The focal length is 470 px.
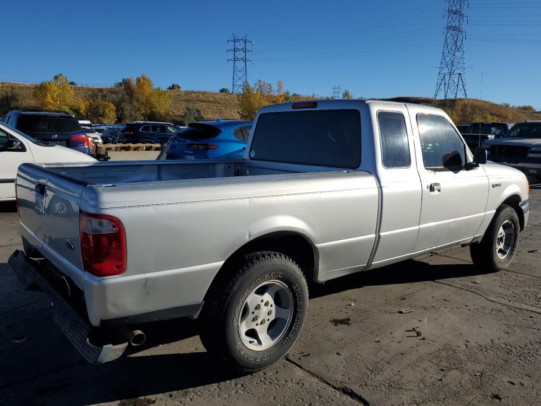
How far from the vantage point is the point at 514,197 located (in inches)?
224

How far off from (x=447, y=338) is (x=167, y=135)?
22.0 metres

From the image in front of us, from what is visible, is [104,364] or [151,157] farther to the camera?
[151,157]

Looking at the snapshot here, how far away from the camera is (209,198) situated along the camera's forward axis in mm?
2811

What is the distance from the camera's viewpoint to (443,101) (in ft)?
239

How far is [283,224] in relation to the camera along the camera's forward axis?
10.4 feet

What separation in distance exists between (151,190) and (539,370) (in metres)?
3.02

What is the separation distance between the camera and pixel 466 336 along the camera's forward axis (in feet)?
12.9

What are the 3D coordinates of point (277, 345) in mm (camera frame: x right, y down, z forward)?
(53, 1009, 3328)

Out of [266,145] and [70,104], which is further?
[70,104]

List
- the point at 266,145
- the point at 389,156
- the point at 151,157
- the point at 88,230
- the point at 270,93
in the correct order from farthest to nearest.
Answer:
the point at 270,93 → the point at 151,157 → the point at 266,145 → the point at 389,156 → the point at 88,230

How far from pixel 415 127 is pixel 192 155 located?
19.4 feet

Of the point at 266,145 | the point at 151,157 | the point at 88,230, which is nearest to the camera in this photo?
the point at 88,230

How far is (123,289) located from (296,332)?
1.38 metres

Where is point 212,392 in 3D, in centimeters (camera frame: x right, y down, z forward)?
(-38, 123, 306)

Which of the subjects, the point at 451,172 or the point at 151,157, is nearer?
the point at 451,172

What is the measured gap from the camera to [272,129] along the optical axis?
4.87m

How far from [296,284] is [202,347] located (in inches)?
38.2

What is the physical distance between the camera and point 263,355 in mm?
3221

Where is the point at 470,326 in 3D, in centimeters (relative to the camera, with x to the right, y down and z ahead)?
(176, 109, 414)

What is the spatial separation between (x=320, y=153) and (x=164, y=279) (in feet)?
6.99

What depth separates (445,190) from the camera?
14.7ft

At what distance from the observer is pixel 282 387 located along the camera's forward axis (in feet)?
10.3
